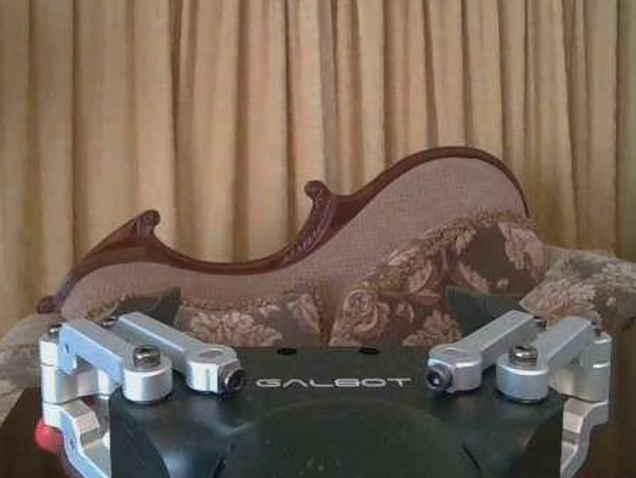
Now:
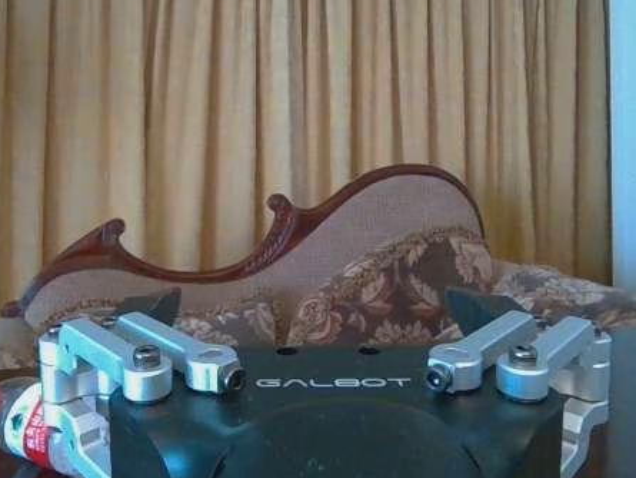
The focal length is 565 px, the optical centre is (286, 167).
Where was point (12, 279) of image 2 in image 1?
[45, 274]
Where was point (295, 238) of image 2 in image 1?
[334, 226]
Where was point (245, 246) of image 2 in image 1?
[280, 236]
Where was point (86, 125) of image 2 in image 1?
[113, 113]
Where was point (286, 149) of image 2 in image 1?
[318, 134]
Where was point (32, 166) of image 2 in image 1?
[59, 157]
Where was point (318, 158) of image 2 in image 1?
[350, 142]
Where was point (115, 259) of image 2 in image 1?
[150, 251]
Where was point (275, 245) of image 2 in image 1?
[313, 234]
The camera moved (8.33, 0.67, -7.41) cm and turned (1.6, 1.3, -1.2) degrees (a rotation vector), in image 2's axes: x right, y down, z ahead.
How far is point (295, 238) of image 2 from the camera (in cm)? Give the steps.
Same point in image 1: (334, 226)
Lens distortion: small
Corrected for the turn = (334, 226) rotated by (-1.6, -1.3, 1.2) degrees = (320, 243)
Disparity in x = 320 - 295 = 25 px
Pixels from centre = 320 - 286 = 34 px
Depth = (focal length * move right - pixels from centre * move ahead) / disparity = (565 * 8.33 - 34 * (-7.41)) / 25 = (4706.45 - (-251.94)) / 25 = 4958.39 / 25 = 198.3 cm
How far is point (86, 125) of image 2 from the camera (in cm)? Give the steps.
Same point in image 1: (113, 113)
Lens distortion: small
Corrected for the turn = (113, 113) rotated by (-1.6, -1.3, 1.2) degrees = (100, 125)
Disparity in x = 100 - 86 = 14 px
Pixels from centre = 100 - 286 = -186 px
Depth = (focal length * move right - pixels from centre * move ahead) / disparity = (565 * 8.33 - (-186) * (-7.41)) / 14 = (4706.45 - 1378.26) / 14 = 3328.19 / 14 = 237.7 cm
